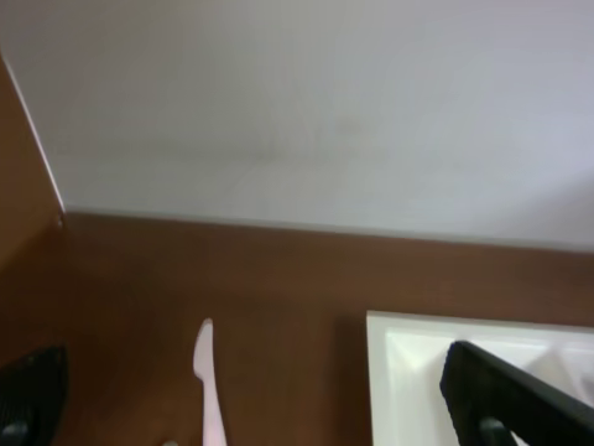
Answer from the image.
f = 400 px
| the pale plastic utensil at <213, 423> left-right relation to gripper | left |
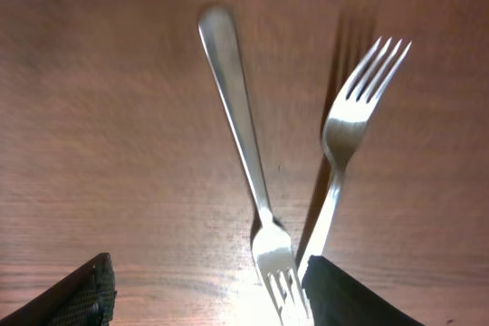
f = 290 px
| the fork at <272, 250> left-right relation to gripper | right |
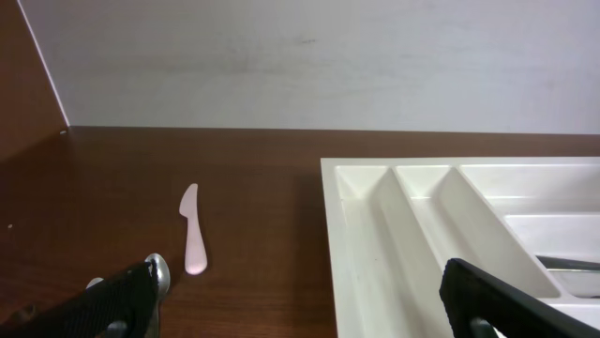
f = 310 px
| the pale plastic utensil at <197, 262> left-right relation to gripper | left |
